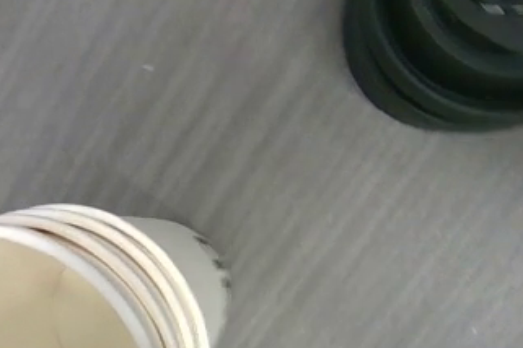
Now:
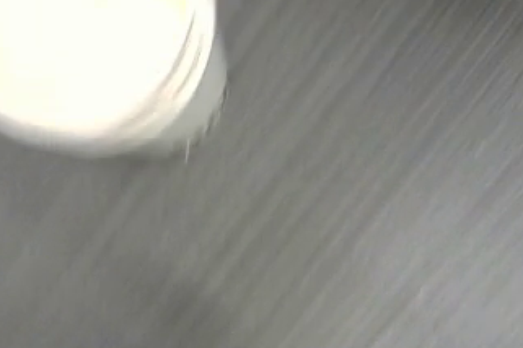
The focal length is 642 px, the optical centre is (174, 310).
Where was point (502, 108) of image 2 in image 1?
[497, 287]
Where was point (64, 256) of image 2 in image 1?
out of view
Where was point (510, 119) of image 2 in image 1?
[507, 299]
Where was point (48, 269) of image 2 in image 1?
out of view
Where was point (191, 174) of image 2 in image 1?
out of view
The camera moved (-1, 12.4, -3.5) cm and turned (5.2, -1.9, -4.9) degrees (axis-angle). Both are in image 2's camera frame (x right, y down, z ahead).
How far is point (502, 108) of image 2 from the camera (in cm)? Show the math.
Match in image 1: (497, 287)
Lens distortion: small
With the camera's turn undone = (497, 287) rotated by (-5.2, 1.9, 4.9) degrees = (523, 375)
Disparity in y = 375 - 108 = 267 px
Pixels from centre = 375 - 310 = 65 px
Depth = (focal length · move down - pixels from centre · move ahead) / disparity = (642 · 12.4 - 65 · (-3.5)) / 267 = (7960.8 - (-227.5)) / 267 = 8188.3 / 267 = 30.7 cm
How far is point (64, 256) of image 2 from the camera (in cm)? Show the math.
Match in image 1: out of view, so can't triangulate
Estimated depth ≈ 36.7 cm
